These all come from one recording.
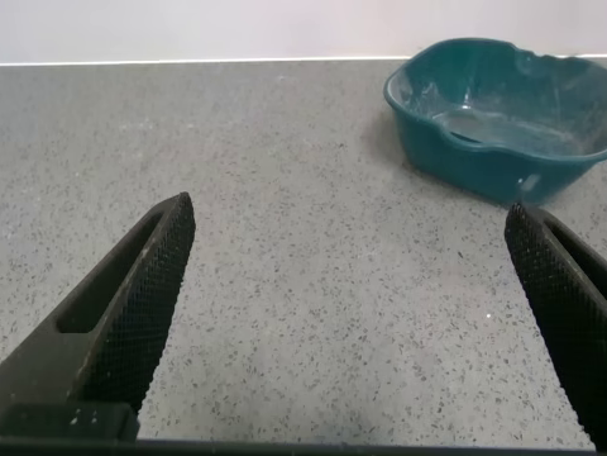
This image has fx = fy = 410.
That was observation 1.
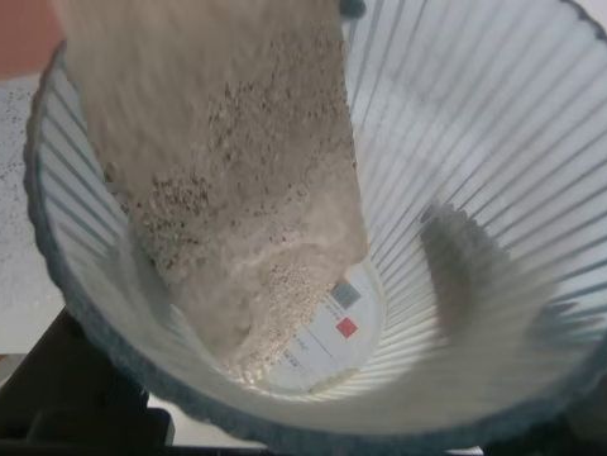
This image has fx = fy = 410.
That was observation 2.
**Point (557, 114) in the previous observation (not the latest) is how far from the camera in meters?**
about 0.425 m

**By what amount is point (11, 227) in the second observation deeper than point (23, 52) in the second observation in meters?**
about 0.207 m

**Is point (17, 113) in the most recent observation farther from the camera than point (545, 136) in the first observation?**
no

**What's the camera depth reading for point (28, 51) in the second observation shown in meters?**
about 0.093 m

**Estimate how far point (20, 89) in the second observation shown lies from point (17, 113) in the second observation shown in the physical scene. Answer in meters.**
about 0.018 m

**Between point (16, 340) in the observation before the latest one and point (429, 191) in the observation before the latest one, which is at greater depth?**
point (429, 191) in the observation before the latest one

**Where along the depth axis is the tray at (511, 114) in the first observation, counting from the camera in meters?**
about 0.454 m

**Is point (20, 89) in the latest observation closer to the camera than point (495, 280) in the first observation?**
yes

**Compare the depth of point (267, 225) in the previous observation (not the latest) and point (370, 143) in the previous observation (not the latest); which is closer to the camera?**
point (267, 225) in the previous observation (not the latest)

